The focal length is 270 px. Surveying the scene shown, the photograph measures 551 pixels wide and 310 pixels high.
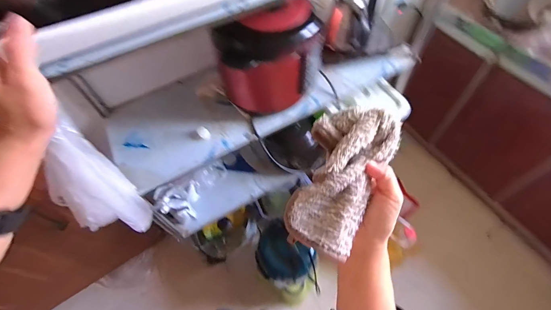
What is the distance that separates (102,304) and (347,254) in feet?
4.954

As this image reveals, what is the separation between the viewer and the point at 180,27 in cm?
44.4

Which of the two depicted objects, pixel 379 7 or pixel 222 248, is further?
pixel 222 248

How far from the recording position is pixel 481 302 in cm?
149.2

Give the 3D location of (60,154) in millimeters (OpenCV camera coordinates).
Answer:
(-366, -1, 468)

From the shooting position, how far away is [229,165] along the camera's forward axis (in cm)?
116.8

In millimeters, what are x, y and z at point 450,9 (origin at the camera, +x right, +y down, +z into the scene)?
(846, -705, 1320)

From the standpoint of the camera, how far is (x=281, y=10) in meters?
0.595

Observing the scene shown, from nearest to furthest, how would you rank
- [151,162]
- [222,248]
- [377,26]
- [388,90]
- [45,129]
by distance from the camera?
[45,129] → [151,162] → [388,90] → [377,26] → [222,248]

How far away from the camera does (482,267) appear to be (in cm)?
157.2

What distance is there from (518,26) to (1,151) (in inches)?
59.14

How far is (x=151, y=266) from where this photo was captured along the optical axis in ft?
4.658

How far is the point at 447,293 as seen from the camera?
5.381 ft

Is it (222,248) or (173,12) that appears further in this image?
(222,248)

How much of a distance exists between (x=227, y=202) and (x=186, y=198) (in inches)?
7.00

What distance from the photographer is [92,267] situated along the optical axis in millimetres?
1370

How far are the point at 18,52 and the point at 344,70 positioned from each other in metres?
0.857

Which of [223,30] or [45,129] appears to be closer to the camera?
[45,129]

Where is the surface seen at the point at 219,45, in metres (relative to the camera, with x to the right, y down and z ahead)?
(-0.135, -0.263, 0.654)

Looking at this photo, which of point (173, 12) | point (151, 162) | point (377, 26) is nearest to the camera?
point (173, 12)

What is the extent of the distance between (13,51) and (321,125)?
0.899ft

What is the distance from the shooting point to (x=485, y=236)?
5.130 feet

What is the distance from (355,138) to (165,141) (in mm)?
662
